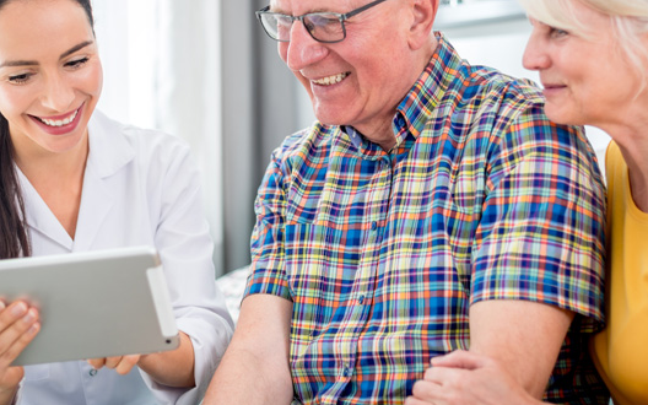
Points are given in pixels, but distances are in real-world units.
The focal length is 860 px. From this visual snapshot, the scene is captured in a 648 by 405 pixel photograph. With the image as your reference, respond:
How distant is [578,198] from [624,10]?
0.87 feet

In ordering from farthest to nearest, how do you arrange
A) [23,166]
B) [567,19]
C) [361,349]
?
1. [23,166]
2. [361,349]
3. [567,19]

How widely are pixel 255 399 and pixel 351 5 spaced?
2.15ft

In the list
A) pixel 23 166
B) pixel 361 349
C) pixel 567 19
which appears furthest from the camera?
pixel 23 166

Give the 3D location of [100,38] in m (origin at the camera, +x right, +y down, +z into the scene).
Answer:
(-0.84, -0.61, 3.20)

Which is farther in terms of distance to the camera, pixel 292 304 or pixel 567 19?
pixel 292 304

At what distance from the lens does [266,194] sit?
1.54 m

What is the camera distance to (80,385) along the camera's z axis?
1.51 meters

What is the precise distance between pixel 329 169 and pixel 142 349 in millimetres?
489

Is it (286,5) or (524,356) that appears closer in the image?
(524,356)

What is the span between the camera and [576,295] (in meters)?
1.15

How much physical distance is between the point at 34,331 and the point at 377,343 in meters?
0.49

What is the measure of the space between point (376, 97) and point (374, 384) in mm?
468

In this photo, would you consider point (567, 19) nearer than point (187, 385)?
Yes

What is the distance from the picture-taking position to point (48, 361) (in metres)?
1.19

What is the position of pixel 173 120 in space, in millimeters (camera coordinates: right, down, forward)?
(-603, -328, 3433)

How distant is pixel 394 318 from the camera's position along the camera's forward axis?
1.32 m

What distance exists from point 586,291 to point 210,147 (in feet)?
8.52

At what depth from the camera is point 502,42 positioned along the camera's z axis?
9.62 feet

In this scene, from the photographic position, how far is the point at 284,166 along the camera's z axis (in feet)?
5.07

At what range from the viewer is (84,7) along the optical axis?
1.53 meters

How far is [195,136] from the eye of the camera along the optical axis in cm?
351

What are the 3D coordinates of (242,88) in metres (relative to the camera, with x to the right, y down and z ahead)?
(-0.35, -0.48, 3.64)
